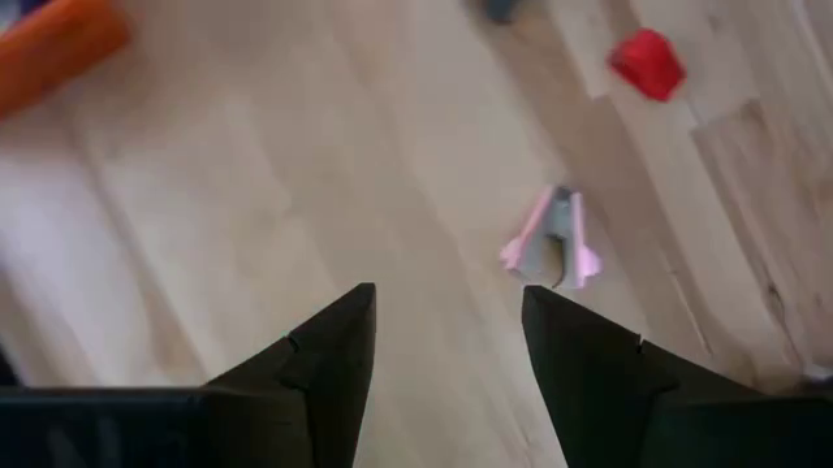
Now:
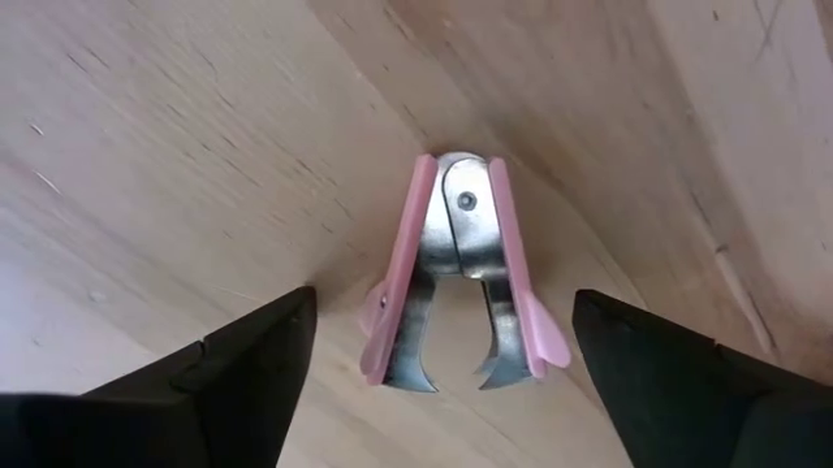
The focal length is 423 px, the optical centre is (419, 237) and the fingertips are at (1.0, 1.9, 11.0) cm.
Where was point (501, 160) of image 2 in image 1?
[579, 193]
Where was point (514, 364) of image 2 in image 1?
[571, 278]
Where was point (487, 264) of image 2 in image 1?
[566, 234]
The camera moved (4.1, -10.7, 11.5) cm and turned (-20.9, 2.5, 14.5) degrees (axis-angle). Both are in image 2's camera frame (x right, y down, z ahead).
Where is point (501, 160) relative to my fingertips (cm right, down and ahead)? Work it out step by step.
Match in image 1: (579, 193)
Lens distortion: small
Without the rotation = (579, 193) rotated by (20.9, -2.5, -14.5) degrees = (539, -17)
Disparity in y = -17 - 160 = -177 px
Pixels from centre = -17 - 237 = -254 px
Depth = (focal length · move down - pixels from centre · move ahead) / disparity = (423 · (-10.7) - (-254) · 11.5) / (-177) = (-4526.1 - (-2921)) / (-177) = -1605.1 / (-177) = 9.1 cm
Right of the camera = (x - centre x) · depth / focal length = (501 - 419) · 9.1 / 423 = 1.8 cm
Down from the camera = (y - centre y) · depth / focal length = (160 - 237) · 9.1 / 423 = -1.7 cm
From the fingertips = (right, down, depth) - fingertips = (1.8, -1.7, 9.1) - (1.0, 1.9, 11.0) = (0.8, -3.6, -1.9) cm
Would the fingertips close on that exact spot? no
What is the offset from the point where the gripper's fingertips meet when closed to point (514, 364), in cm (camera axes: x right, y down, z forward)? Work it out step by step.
Match in image 1: (571, 278)
Lens distortion: small
Without the rotation = (571, 278) rotated by (20.9, -2.5, -14.5) degrees = (543, 84)
Disparity in y = 84 - 364 = -280 px
Pixels from centre = 84 - 237 = -153 px
Depth = (focal length · move down - pixels from centre · move ahead) / disparity = (423 · (-10.7) - (-153) · 11.5) / (-280) = (-4526.1 - (-1759.5)) / (-280) = -2766.6 / (-280) = 9.9 cm
Right of the camera = (x - centre x) · depth / focal length = (514 - 419) · 9.9 / 423 = 2.2 cm
Down from the camera = (y - centre y) · depth / focal length = (364 - 237) · 9.9 / 423 = 3.0 cm
From the fingertips = (right, down, depth) - fingertips = (2.2, 3.0, 9.9) - (1.0, 1.9, 11.0) = (1.2, 1.1, -1.1) cm
Would the fingertips close on that exact spot? yes
